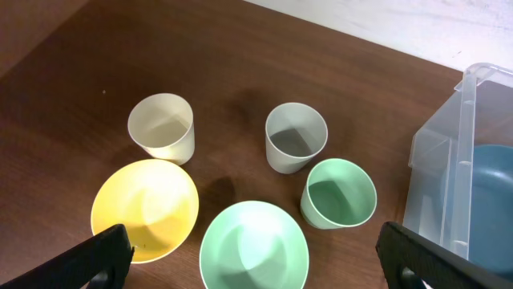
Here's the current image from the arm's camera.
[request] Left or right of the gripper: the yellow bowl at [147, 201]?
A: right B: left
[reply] B: left
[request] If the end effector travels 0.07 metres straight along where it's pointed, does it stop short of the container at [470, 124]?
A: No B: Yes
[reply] B: Yes
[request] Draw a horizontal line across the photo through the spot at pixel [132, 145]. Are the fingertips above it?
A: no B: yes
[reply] A: no
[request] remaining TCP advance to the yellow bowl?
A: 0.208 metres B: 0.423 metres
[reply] A: 0.208 metres
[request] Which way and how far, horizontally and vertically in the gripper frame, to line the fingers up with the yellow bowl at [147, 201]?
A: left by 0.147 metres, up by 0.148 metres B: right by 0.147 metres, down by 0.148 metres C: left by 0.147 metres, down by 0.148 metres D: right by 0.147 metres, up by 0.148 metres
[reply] C: left by 0.147 metres, down by 0.148 metres
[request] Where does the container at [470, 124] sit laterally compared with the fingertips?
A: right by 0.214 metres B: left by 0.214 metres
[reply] A: right by 0.214 metres
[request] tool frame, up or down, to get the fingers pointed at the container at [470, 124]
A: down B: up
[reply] A: down
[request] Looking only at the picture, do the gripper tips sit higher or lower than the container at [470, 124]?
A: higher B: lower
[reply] B: lower
